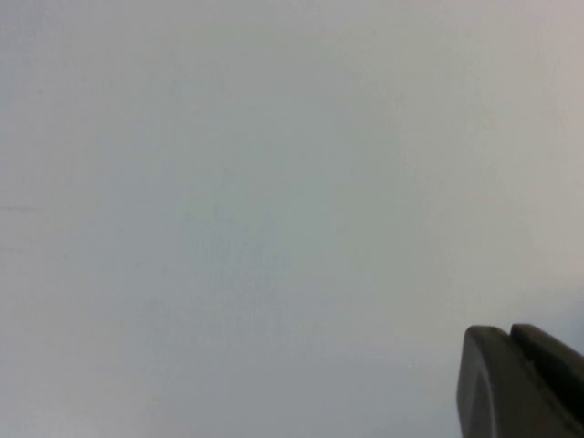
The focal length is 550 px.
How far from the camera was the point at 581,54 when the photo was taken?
30.7cm

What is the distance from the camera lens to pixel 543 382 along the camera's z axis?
0.088 metres

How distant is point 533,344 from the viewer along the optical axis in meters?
0.099

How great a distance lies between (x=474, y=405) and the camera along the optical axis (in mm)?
102
